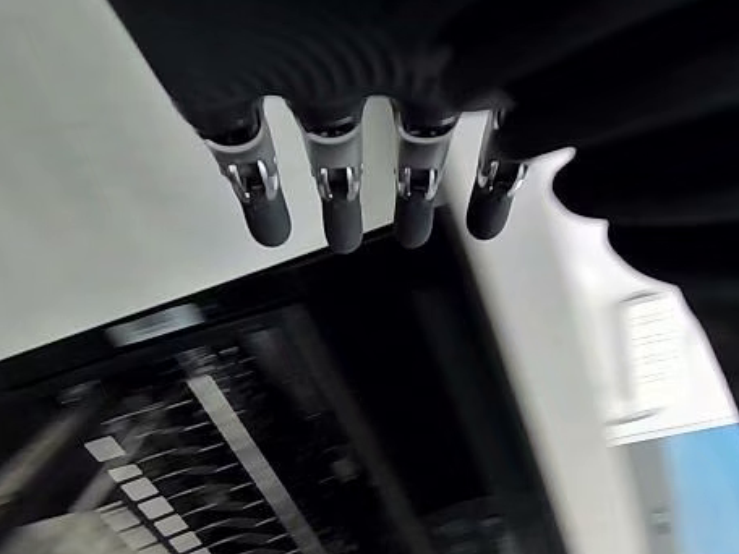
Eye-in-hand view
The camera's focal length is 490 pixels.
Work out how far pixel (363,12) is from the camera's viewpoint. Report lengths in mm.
65 mm
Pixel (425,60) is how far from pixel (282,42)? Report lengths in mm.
21 mm
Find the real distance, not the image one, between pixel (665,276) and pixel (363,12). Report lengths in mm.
60 mm
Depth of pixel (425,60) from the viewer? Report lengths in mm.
69 mm
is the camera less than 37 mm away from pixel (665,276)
no
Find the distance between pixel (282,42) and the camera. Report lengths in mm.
73 mm
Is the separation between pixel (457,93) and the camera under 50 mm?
no
